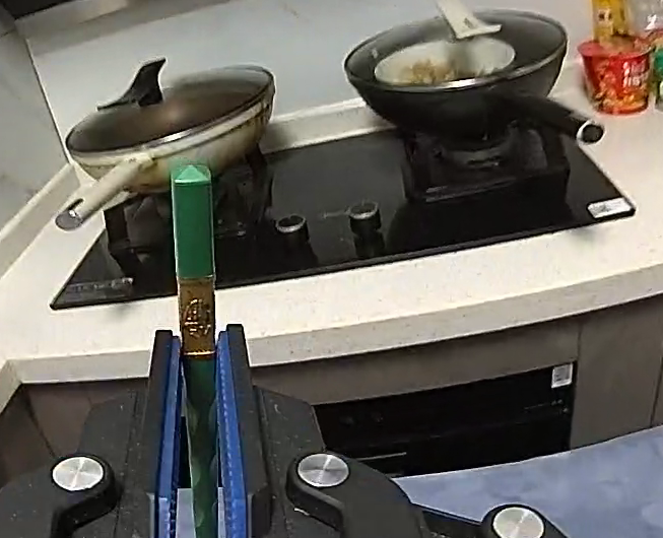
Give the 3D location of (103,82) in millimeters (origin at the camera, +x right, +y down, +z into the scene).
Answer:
(-435, -358, 1116)

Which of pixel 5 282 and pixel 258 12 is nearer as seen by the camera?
pixel 5 282

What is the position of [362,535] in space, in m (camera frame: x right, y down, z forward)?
(0.005, 0.032, 0.072)

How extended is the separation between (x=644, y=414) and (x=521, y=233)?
1.007 ft

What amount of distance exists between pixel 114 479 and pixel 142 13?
113.0 centimetres

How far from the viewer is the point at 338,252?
77.4cm

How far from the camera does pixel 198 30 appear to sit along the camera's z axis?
1066 mm

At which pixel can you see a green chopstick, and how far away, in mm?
[194,264], 123 mm

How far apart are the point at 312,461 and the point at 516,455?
77.1 centimetres

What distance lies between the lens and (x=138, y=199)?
2.933 feet

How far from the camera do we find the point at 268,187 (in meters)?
0.985

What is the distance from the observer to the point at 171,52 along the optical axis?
1.085 meters

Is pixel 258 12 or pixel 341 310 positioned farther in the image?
pixel 258 12

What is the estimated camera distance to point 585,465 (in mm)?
495

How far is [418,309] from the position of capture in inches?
25.71

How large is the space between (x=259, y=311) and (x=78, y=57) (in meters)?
0.711

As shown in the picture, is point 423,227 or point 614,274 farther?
point 423,227

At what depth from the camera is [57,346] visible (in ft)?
2.328
